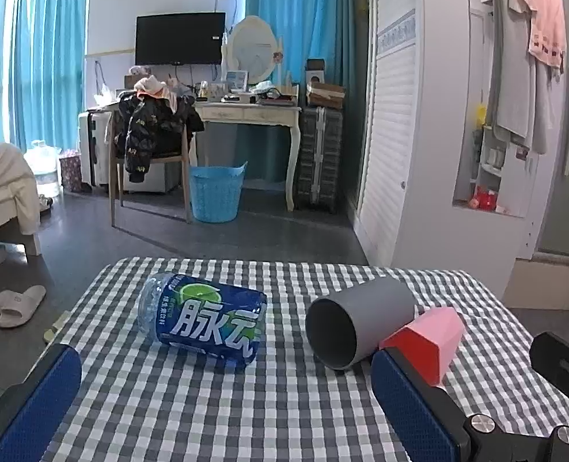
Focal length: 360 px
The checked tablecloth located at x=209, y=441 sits 0.7 feet from the camera.
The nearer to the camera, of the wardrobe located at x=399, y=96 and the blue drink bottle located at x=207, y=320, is the blue drink bottle.
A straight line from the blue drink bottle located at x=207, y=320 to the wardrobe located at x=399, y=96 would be 4.6 feet long.
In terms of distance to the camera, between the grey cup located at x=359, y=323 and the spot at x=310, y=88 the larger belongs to the spot at x=310, y=88.
